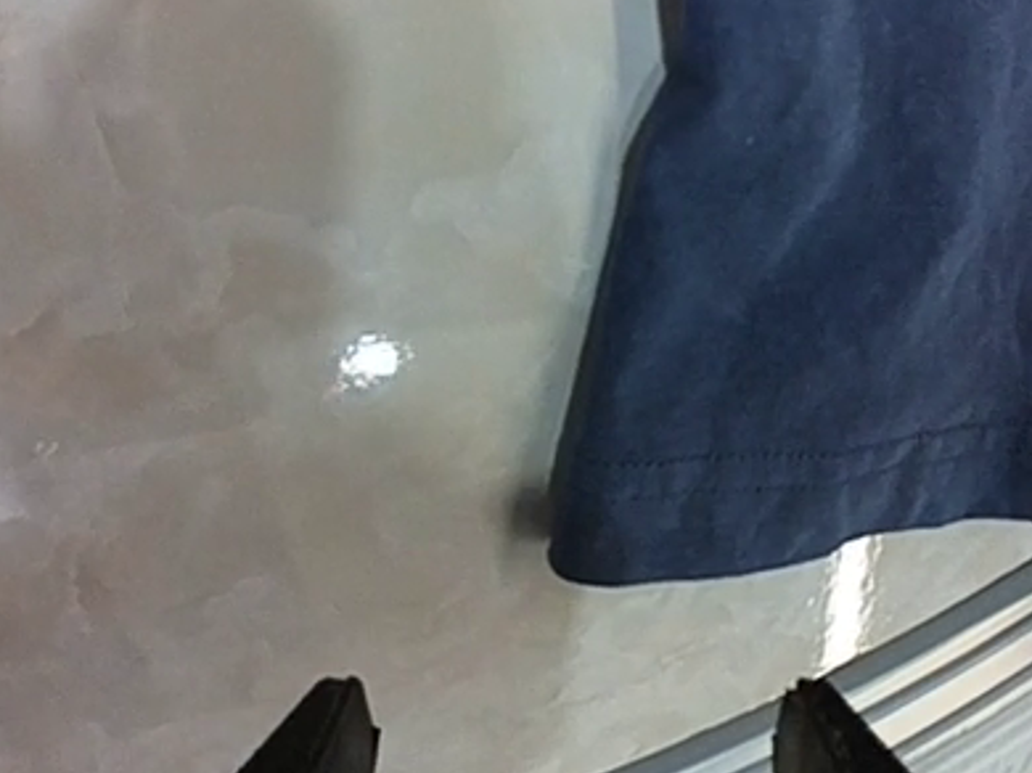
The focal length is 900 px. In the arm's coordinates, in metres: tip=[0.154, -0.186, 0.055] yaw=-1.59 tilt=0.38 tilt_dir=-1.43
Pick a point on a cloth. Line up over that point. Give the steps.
Cloth: pixel (975, 234)
Spot straight below the gripper: (449, 476)
Error right in the image ~ 0.098 m
Error up in the image ~ 0.031 m
Image right, in the arm's axes = (cos(yaw), sin(yaw)) = (cos(-1.59), sin(-1.59)) = (-0.019, -1.000)
Image up, in the arm's axes = (-sin(yaw), cos(yaw)) = (1.000, -0.019)
Move = error right * image right + error up * image up = 0.098 * (-0.019, -1.000) + 0.031 * (1.000, -0.019) = (0.029, -0.099) m
Target = tip + move = (0.154, -0.186) + (0.029, -0.099) = (0.183, -0.285) m
Length of the move = sqrt(0.029**2 + (-0.099)**2) = 0.103 m
Lined up already (within 0.02 m)? 0.103 >= 0.02, so no
